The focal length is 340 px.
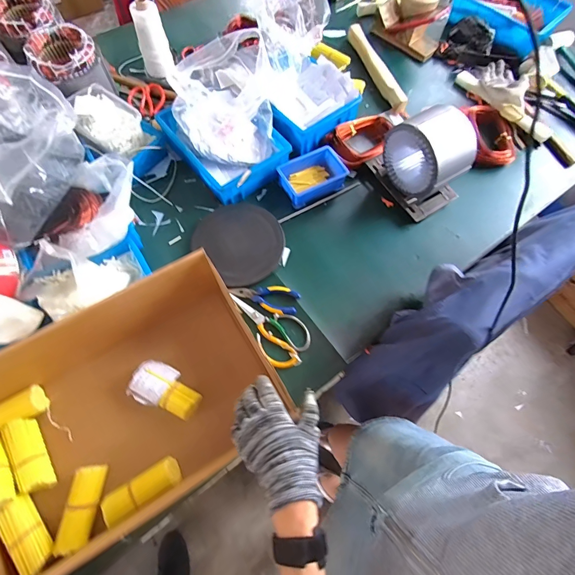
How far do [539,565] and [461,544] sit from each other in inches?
2.48

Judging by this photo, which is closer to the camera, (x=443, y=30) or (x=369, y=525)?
(x=369, y=525)

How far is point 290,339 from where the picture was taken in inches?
26.26

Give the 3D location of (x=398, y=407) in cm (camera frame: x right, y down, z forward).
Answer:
(26.8, 29.0, 81.3)

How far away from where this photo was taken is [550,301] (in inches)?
62.95

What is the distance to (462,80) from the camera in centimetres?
94.8

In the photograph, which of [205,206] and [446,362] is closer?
[446,362]

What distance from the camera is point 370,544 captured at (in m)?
0.469

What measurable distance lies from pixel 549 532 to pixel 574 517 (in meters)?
0.018

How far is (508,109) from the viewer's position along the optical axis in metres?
0.880

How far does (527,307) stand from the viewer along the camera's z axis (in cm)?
58.5

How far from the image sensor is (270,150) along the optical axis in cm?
78.7

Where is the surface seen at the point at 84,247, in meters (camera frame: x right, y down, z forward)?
(-0.353, -0.069, 0.586)

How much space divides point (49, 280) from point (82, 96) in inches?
16.63

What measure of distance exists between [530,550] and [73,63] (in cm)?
102.6

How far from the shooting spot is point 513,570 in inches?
8.34

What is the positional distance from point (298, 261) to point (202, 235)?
0.219m

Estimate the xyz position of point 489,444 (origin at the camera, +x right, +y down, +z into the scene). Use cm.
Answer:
(80.9, 62.9, 135.4)

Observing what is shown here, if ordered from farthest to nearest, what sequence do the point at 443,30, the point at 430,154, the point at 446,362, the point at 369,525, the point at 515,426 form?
the point at 515,426, the point at 443,30, the point at 430,154, the point at 446,362, the point at 369,525

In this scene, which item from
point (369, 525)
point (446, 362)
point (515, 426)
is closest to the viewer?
point (369, 525)

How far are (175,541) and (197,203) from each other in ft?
3.553

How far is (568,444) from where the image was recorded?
53.60 inches

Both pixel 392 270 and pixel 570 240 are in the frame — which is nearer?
pixel 570 240
